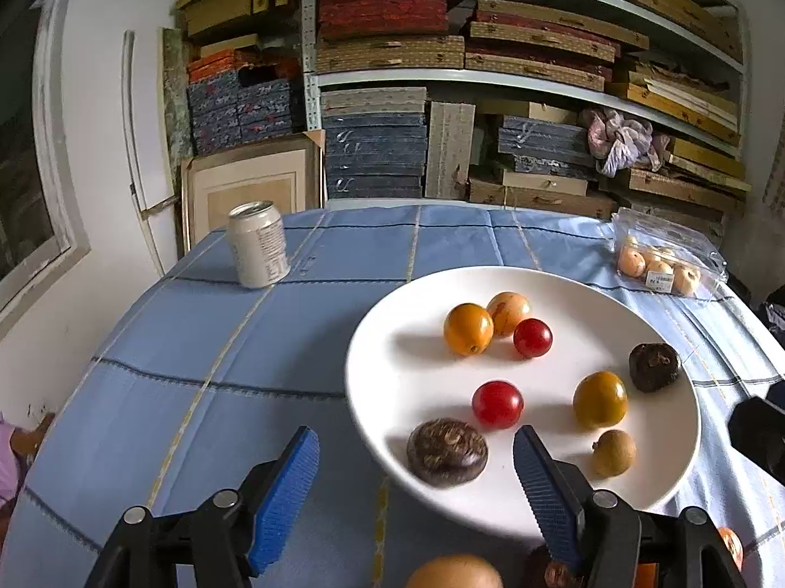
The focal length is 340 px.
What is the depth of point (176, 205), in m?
1.122
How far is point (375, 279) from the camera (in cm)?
36.4
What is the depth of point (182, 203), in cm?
113.4
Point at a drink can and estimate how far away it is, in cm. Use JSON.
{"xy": [256, 234], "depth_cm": 31.2}
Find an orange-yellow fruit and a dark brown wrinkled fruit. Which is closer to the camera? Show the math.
Orange-yellow fruit: at (469, 324), depth: about 23.9 cm
Dark brown wrinkled fruit: at (444, 451), depth: about 16.4 cm
Depths: 16.4 < 23.9
Answer: dark brown wrinkled fruit
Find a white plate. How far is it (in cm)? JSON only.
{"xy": [404, 379], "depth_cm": 23.8}
